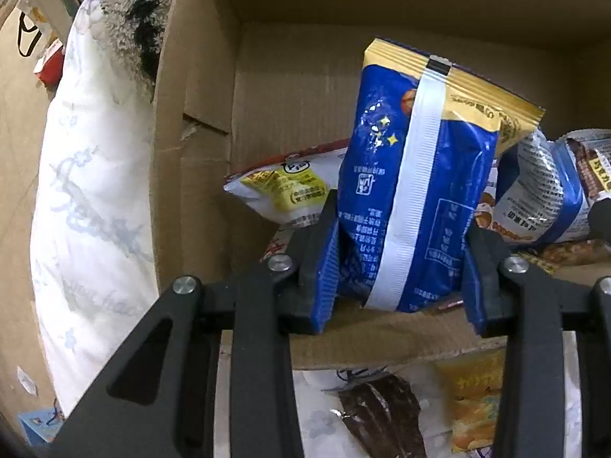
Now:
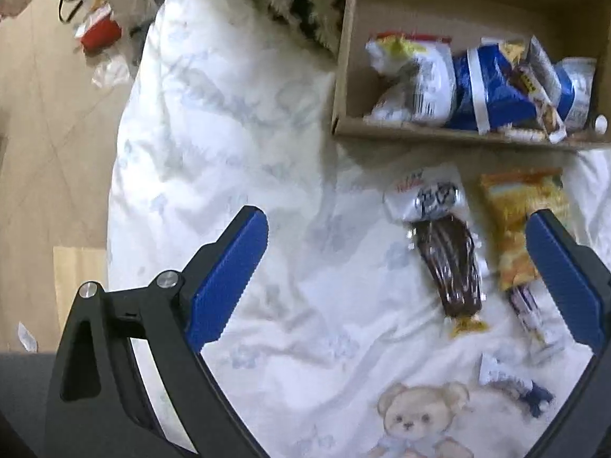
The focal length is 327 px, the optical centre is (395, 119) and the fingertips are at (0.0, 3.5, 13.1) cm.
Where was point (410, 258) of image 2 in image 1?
[336, 426]
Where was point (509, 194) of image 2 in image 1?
[466, 364]
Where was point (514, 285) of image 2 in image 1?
[470, 448]
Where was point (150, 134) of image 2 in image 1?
[50, 257]
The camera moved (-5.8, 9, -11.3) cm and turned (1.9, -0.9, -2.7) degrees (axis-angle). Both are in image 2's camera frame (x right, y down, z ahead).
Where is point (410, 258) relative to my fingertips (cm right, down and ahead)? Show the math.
Match in image 1: (336, 426)
Lens distortion: too large to triangulate
Depth by eye ≈ 24.5 cm
Right of the camera ≈ 1.2 cm
Down from the camera ≈ 11.1 cm
From the fingertips = (right, down, depth) - fingertips = (1.2, 11.1, 24.5) - (0.0, 3.5, 13.1) = (1.2, 7.6, 11.4) cm
Would the fingertips close on that exact spot? no
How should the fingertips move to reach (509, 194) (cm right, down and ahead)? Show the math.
Match in image 1: (466, 364)
Lens distortion: too large to triangulate
Depth by eye ≈ 26.1 cm
Right of the camera ≈ 9.6 cm
Down from the camera ≈ 6.4 cm
From the fingertips = (right, down, depth) - fingertips = (9.6, 6.4, 26.1) - (0.0, 3.5, 13.1) = (9.6, 2.9, 13.0) cm
Would the fingertips close on that exact spot? no
